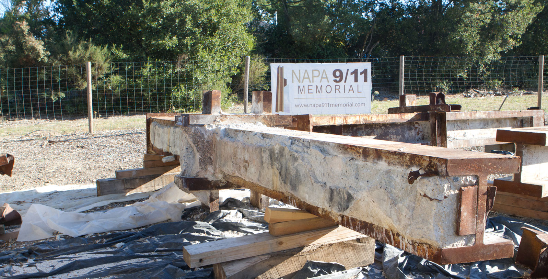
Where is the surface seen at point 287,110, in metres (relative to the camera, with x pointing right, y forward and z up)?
(0.31, 8.88, 0.67)

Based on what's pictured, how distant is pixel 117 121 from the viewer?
11.7 m

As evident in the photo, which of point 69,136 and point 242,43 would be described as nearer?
point 69,136

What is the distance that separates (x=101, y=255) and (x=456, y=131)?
426 centimetres

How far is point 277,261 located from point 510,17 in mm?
23536

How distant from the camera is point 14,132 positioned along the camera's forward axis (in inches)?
412

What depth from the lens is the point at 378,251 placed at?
325 centimetres

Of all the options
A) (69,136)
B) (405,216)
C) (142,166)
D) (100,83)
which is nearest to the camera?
(405,216)

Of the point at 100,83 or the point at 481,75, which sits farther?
the point at 481,75

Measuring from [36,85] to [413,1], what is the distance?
2140 centimetres

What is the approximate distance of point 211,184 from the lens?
3566 mm

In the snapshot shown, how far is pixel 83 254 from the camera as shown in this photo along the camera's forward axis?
3322 mm

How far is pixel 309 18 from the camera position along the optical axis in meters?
22.2

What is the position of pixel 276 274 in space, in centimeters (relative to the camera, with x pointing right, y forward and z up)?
(2, 259, -91)

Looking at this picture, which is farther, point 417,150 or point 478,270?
point 478,270

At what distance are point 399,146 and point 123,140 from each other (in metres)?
8.29

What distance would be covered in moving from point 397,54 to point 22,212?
23.0 meters

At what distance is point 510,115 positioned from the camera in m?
5.20

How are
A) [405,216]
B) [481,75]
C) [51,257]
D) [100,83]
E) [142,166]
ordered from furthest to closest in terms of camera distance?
[481,75] → [100,83] → [142,166] → [51,257] → [405,216]

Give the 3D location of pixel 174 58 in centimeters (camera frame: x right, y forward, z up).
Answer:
(-424, 1647, 345)

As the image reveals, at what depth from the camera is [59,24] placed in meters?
18.0

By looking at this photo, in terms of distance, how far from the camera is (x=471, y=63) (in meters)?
20.8

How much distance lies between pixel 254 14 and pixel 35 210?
21.6 metres
